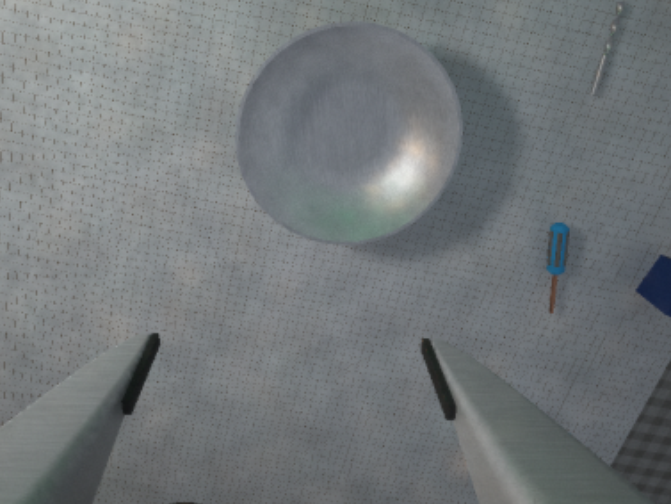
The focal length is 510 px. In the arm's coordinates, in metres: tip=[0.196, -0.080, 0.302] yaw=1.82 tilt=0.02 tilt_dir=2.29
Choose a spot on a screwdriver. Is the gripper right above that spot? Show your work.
Screwdriver: pixel (556, 255)
Going straight down, the gripper lands at: (290, 137)
Gap right in the image ≈ 0.245 m
Gap up in the image ≈ -0.105 m
Image right, in the arm's axes = (cos(yaw), sin(yaw)) = (cos(1.82), sin(1.82)) = (-0.247, 0.969)
Image up, in the arm's axes = (-sin(yaw), cos(yaw)) = (-0.969, -0.247)
Move = gap right × image right + gap up × image up = 0.245 × (-0.247, 0.969) + (-0.105) × (-0.969, -0.247) = (0.041, 0.263) m
New position = tip + move = (0.196, -0.080) + (0.041, 0.263) = (0.237, 0.183) m
Length of the move = √(0.041² + 0.263²) = 0.266 m
Lined up (within 0.02 m)? 0.266 ≥ 0.02, so no
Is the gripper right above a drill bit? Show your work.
Drill bit: pixel (607, 47)
Going straight down, the gripper lands at: (290, 137)
Gap right in the image ≈ 0.257 m
Gap up in the image ≈ 0.078 m
Image right, in the arm's axes = (cos(yaw), sin(yaw)) = (cos(1.82), sin(1.82)) = (-0.247, 0.969)
Image up, in the arm's axes = (-sin(yaw), cos(yaw)) = (-0.969, -0.247)
Move = gap right × image right + gap up × image up = 0.257 × (-0.247, 0.969) + 0.078 × (-0.969, -0.247) = (-0.139, 0.230) m
New position = tip + move = (0.196, -0.080) + (-0.139, 0.230) = (0.057, 0.150) m
Length of the move = √((-0.139)² + 0.230²) = 0.269 m
Lined up (within 0.02 m)? 0.269 ≥ 0.02, so no
